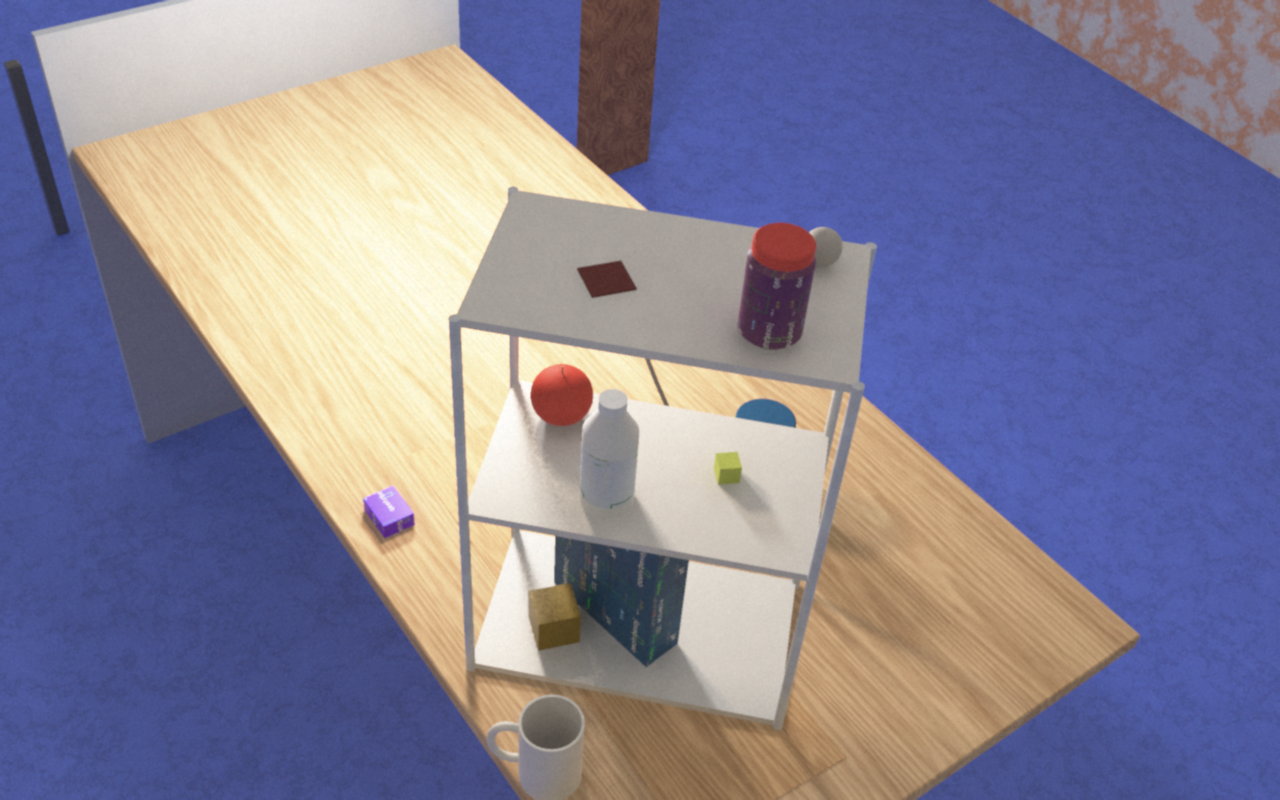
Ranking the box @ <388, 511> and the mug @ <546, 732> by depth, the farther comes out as the box.
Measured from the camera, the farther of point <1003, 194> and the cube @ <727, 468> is point <1003, 194>.
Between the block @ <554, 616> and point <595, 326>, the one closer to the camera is point <595, 326>.
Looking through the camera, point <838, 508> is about 1.84m away.
